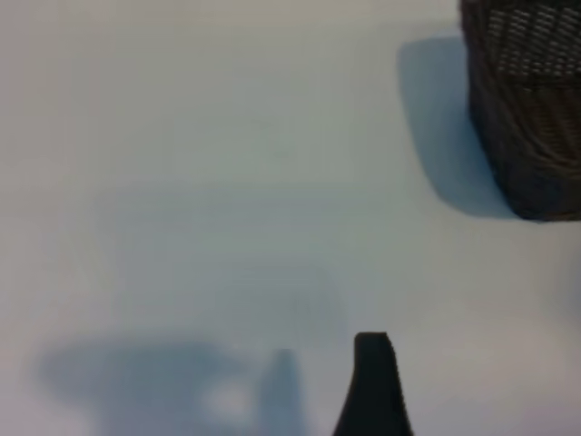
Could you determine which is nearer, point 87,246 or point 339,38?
point 87,246

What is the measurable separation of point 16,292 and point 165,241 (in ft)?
0.292

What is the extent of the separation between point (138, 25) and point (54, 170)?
0.509ft

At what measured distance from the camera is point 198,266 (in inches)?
11.68

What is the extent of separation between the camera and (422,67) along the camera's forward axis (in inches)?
15.80

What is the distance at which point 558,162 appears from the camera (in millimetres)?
265

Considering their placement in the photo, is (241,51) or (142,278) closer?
(142,278)

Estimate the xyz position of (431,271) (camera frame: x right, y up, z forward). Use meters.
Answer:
(0.087, -0.042, 0.301)

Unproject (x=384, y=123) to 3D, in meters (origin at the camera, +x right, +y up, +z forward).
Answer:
(0.069, 0.064, 0.366)

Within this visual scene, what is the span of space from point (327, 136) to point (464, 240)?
0.407 ft

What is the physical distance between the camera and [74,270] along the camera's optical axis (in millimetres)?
292

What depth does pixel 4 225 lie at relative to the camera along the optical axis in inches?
12.01

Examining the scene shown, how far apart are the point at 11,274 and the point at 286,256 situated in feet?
0.548

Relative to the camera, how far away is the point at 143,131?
0.351 meters

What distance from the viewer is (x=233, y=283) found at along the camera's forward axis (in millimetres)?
291

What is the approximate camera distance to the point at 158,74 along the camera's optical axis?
38.1cm

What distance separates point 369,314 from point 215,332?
0.303ft

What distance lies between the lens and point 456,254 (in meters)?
0.308

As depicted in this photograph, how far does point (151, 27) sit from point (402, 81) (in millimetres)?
220

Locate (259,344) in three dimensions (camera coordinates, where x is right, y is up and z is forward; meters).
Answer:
(-0.021, -0.080, 0.272)
